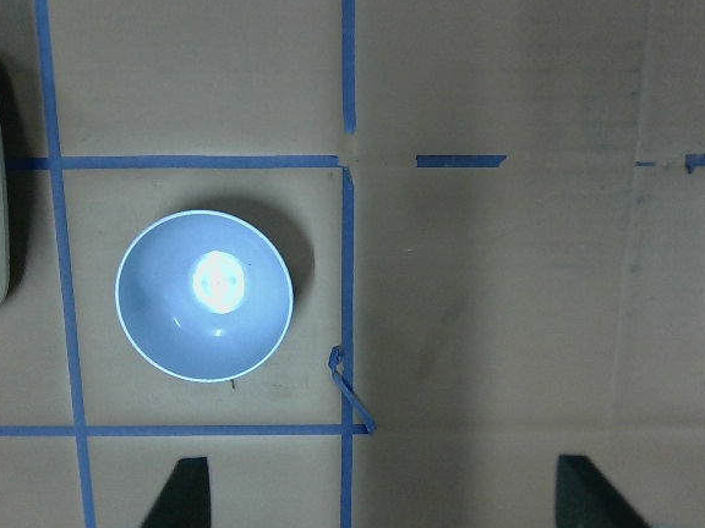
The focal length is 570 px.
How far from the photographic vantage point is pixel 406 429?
0.51m

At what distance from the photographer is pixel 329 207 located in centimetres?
47.2

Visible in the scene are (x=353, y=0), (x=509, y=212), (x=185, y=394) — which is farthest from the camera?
(x=185, y=394)

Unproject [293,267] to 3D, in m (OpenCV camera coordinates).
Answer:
(-0.051, 0.003, 0.483)

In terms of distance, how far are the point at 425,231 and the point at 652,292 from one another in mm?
204

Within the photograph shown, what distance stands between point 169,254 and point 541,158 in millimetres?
314

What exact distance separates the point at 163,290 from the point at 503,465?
1.119ft

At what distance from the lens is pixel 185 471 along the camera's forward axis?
13.5cm

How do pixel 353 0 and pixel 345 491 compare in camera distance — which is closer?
pixel 353 0

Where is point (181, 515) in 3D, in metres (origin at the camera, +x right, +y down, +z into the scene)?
(-0.036, 0.053, 0.120)

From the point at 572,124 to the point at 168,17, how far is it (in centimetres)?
33.2

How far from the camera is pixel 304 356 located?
0.50 m

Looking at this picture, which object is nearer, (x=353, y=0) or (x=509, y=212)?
(x=353, y=0)

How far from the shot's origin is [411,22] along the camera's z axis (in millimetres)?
442

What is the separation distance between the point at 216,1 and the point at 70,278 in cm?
25.9

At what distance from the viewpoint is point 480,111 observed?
45.7 centimetres

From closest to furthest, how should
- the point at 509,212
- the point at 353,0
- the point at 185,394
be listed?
1. the point at 353,0
2. the point at 509,212
3. the point at 185,394

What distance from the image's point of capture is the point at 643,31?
0.45 m

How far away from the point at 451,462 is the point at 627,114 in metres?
0.34

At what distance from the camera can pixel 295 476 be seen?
521mm

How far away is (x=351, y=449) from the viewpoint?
51.7cm

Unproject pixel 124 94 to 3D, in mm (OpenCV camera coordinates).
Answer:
(-183, -136, 449)
